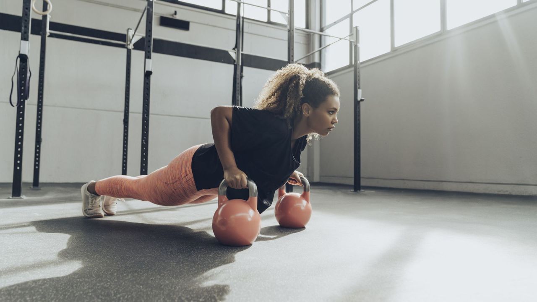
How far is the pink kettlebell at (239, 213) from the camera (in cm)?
123.8
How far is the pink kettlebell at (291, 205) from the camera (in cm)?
168.3
